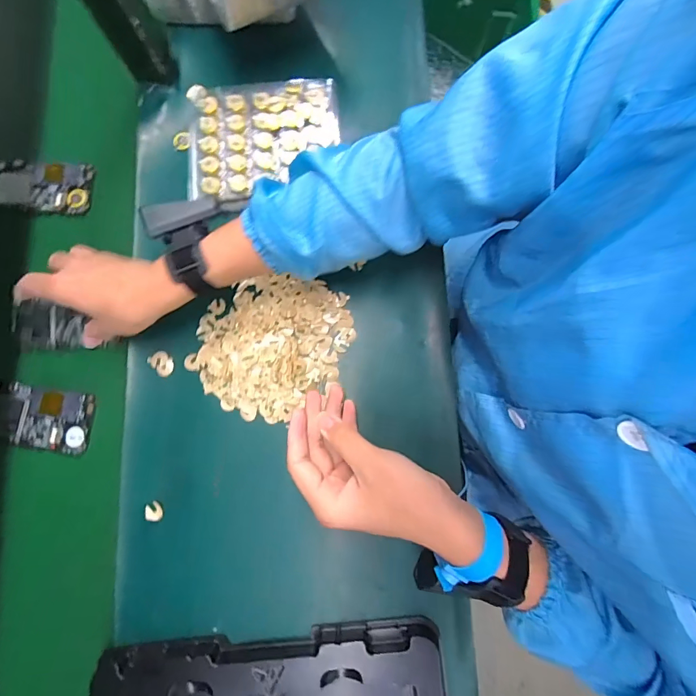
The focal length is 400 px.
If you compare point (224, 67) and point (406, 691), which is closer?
point (406, 691)

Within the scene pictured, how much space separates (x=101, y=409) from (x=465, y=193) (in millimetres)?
483

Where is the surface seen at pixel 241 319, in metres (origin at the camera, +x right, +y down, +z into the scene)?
(-0.119, -0.032, 0.451)

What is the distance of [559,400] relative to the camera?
269 mm

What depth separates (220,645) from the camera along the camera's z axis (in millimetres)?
402

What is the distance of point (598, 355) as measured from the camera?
234mm

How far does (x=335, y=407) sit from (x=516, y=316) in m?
0.174

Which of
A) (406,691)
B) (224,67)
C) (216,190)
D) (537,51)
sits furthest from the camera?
(224,67)

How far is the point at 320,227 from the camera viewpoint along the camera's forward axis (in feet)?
1.125

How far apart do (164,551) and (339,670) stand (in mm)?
206

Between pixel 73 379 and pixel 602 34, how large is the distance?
549 millimetres

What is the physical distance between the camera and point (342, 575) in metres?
0.433

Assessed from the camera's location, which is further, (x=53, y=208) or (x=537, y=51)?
(x=53, y=208)

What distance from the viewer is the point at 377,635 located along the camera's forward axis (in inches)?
15.86

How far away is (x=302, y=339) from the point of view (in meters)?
0.444

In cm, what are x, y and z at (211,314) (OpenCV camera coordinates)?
(-15.4, -3.8, 45.4)

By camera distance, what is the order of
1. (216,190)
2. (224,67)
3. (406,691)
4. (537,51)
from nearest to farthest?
(537,51)
(406,691)
(216,190)
(224,67)

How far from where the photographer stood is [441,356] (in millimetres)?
463

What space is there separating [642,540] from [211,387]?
383mm

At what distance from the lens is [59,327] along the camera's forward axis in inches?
18.01

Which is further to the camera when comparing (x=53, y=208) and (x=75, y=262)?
(x=53, y=208)

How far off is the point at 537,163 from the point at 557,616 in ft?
1.085

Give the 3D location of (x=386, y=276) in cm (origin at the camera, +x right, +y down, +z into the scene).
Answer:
(4.5, -8.4, 47.0)
